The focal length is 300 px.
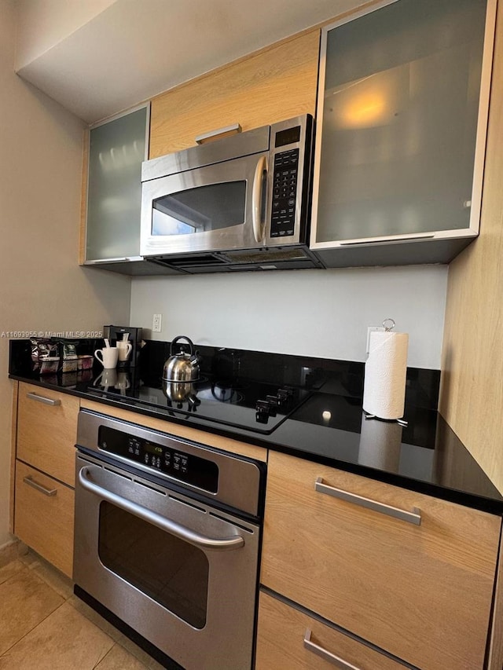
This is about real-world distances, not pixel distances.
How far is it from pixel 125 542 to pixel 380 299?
1.31 m

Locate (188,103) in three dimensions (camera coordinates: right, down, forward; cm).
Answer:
(-26, -96, 125)

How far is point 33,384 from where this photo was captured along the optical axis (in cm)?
129

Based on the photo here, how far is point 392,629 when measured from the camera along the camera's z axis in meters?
0.63

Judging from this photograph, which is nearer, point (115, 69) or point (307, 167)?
point (307, 167)

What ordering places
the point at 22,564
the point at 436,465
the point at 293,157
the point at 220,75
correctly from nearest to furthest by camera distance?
the point at 436,465
the point at 293,157
the point at 220,75
the point at 22,564

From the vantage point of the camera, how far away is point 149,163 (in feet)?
4.21

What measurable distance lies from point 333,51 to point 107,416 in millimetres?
1435

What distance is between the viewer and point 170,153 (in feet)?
4.20

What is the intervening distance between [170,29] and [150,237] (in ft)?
2.35

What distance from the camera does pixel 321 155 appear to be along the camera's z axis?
1.00 m

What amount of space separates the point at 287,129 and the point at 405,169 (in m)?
0.41

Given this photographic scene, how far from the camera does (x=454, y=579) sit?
0.57m

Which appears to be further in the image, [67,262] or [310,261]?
[67,262]

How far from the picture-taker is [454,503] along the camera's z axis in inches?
22.4

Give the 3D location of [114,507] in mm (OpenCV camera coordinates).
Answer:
(-484, 607, 1061)

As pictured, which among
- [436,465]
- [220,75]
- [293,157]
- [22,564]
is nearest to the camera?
[436,465]

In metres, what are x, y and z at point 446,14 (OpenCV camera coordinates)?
(0.54, -0.89, 0.83)

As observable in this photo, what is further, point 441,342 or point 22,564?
point 22,564

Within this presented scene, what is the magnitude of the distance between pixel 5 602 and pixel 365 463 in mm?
1604

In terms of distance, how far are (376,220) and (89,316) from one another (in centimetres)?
155

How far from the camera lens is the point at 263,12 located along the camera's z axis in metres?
0.98

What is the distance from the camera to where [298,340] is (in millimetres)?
1401
